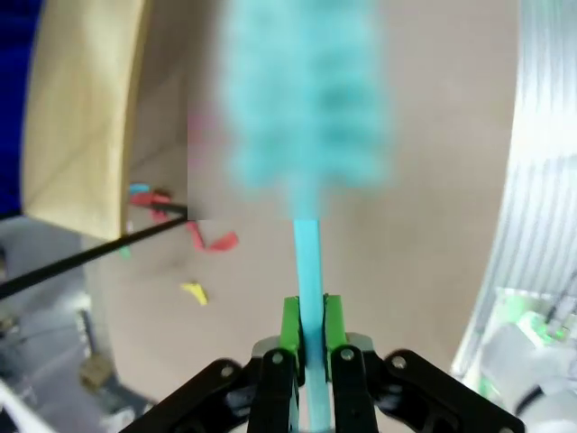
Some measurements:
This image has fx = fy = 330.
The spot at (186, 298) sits 48 cm from the camera.
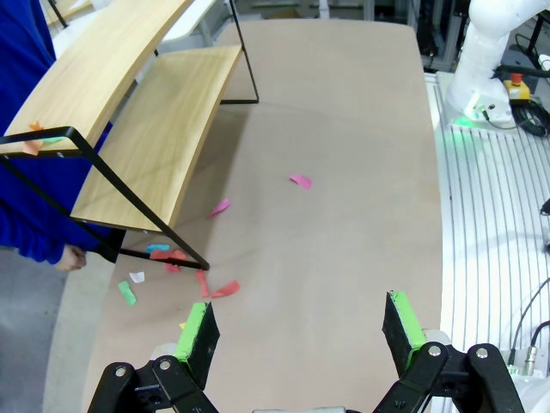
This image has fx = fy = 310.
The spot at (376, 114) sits 63 cm from the camera.
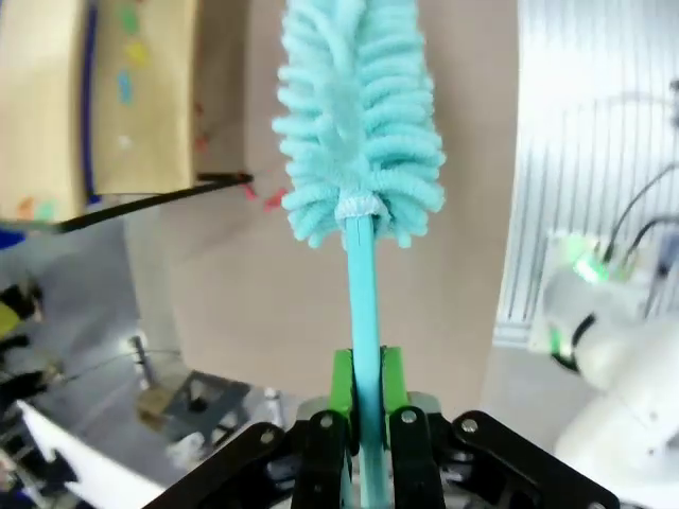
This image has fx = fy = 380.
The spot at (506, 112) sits 47 cm from the camera.
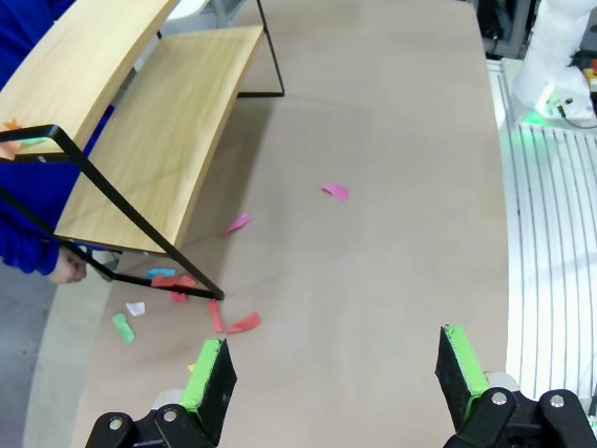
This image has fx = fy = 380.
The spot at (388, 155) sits 60 cm from the camera.
